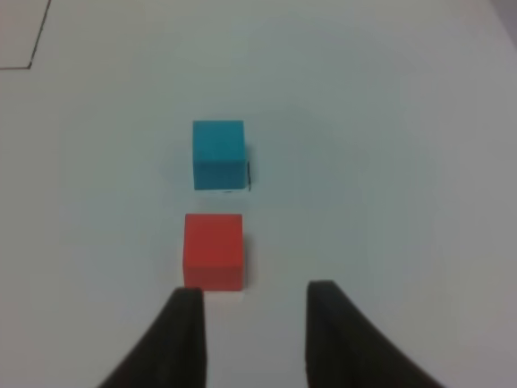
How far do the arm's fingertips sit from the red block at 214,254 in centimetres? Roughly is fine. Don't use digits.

Twenty-four centimetres

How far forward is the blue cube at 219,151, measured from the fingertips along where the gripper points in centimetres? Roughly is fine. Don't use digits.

Twenty-nine centimetres

